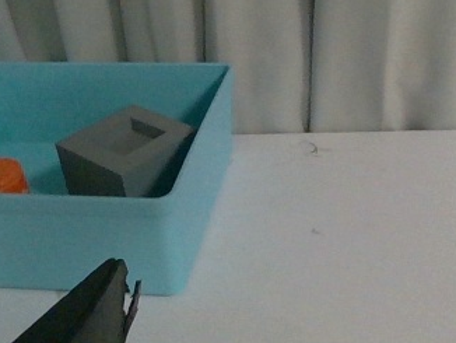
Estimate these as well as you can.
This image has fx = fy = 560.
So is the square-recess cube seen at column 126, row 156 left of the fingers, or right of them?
Left

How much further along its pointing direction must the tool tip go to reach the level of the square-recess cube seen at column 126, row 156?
~0.324 meters

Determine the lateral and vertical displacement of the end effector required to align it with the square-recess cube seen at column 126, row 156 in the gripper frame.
Left by 0.143 meters / down by 0.179 meters

